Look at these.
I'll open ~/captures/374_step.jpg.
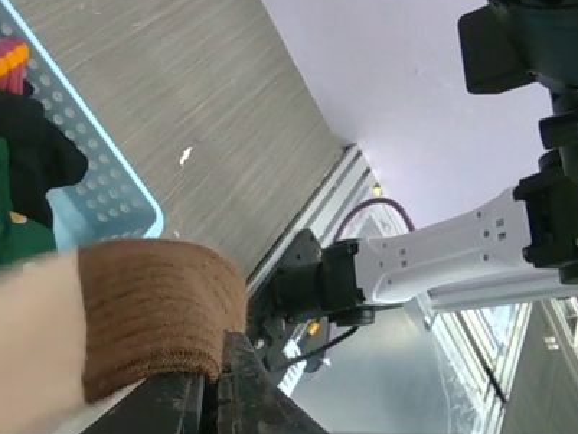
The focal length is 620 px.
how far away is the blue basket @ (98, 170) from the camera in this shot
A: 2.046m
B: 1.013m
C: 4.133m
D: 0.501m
D
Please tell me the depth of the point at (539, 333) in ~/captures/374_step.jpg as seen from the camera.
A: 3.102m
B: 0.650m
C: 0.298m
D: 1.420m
D
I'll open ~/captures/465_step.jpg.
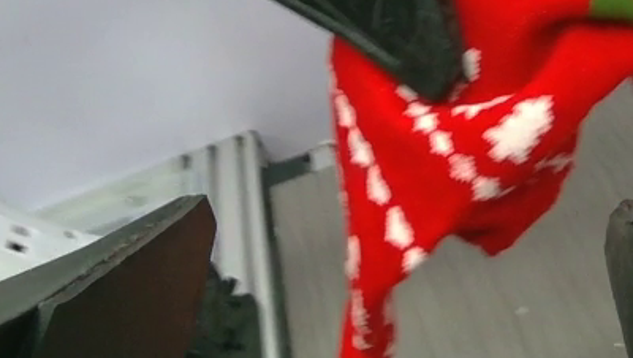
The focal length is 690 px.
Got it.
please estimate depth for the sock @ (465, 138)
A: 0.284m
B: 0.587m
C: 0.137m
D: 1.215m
C
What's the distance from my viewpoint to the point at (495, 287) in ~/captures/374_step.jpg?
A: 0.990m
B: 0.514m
A
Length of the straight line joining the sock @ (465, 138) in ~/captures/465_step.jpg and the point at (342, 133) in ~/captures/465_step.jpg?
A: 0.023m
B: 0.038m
B
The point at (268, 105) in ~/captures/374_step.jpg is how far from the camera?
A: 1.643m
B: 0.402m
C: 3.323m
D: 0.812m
D
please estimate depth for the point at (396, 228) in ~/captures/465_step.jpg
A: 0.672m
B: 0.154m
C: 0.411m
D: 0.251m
B
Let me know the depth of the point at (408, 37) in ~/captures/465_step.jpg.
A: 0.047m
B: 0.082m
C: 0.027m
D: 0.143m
D
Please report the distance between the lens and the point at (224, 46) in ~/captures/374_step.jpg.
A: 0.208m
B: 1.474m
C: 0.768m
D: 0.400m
C
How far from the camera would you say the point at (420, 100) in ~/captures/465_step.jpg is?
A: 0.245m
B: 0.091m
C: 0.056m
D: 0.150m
D
